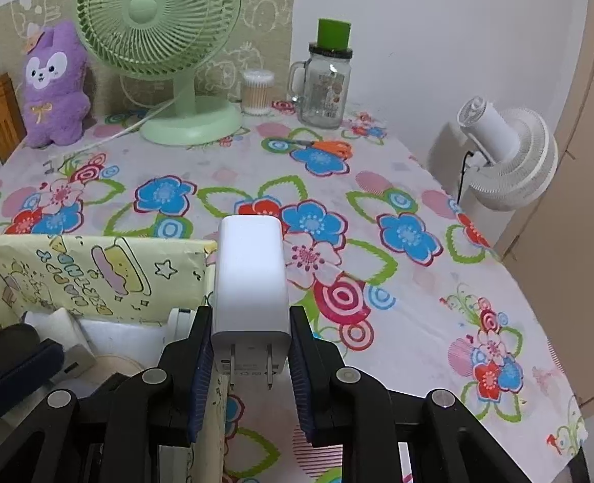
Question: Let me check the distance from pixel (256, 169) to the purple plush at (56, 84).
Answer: 0.364m

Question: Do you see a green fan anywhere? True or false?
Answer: True

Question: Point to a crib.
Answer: Not visible

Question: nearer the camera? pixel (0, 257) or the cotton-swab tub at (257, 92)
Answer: Pixel (0, 257)

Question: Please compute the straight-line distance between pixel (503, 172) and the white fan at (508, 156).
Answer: 0.043m

